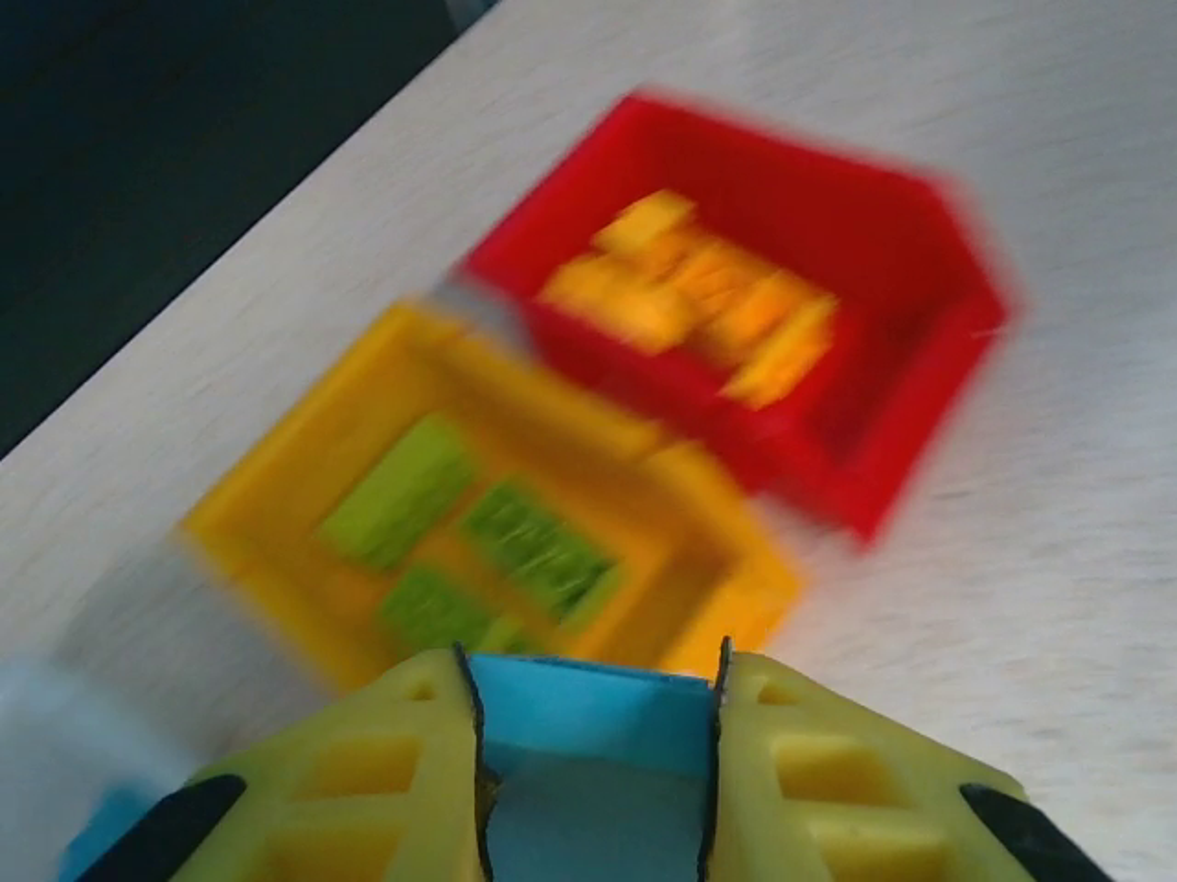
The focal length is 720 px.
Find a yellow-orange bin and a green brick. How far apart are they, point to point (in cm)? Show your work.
Yellow-orange bin: at (639, 497), depth ≈ 24.3 cm
Green brick: at (414, 486), depth ≈ 29.0 cm
Offset across the image ≈ 8.8 cm
Depth offset = 29.0 − 24.3 = 4.7 cm
Straight-line distance = √(offset across the image² + depth offset²) = √(8.8² + 4.7²) = 10.0 cm
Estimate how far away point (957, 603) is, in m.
0.257
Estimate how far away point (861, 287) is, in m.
0.302
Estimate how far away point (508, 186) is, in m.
0.412
